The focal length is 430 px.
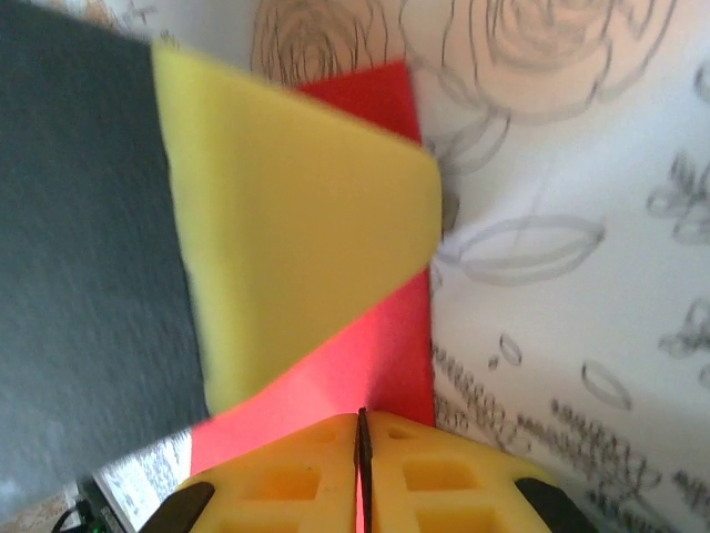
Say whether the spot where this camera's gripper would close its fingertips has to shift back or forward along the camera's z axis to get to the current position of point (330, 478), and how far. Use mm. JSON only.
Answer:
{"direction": "back", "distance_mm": 29}

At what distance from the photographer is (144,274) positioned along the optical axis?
0.125ft

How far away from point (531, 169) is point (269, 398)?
9.5 centimetres

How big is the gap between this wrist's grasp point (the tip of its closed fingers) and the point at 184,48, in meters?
0.101

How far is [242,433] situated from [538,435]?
0.102 m

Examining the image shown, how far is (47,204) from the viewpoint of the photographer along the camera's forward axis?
35 millimetres

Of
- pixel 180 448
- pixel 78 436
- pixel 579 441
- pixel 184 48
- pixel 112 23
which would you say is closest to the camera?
pixel 78 436

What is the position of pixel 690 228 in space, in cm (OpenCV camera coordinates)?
(3.6, -0.4, 4.6)

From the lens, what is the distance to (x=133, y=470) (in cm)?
27.8

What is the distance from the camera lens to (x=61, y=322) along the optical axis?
1.46 inches

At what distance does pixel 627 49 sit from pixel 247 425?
0.132 m

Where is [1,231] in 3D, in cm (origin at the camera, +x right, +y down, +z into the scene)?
(-2.9, -0.3, 3.4)

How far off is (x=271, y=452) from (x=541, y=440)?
4.3 centimetres

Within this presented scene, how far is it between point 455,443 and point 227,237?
56 mm

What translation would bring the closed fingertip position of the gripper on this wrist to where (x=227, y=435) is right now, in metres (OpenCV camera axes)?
(-0.046, 0.023, 0.056)

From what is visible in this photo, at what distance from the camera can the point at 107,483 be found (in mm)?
366

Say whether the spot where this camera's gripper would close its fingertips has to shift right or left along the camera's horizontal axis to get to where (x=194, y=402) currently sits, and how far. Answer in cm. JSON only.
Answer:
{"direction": "left", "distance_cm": 1.7}

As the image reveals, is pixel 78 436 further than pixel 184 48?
No

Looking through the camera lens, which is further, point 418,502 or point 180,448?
point 180,448

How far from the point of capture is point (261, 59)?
0.288ft

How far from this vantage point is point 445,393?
0.252 feet

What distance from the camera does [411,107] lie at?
66 millimetres

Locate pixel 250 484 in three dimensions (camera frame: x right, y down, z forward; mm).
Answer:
(-16, 32, 62)

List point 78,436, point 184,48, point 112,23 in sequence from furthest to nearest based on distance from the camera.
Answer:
1. point 112,23
2. point 184,48
3. point 78,436

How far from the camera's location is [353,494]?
6.0 centimetres

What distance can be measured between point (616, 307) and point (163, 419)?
0.053 meters
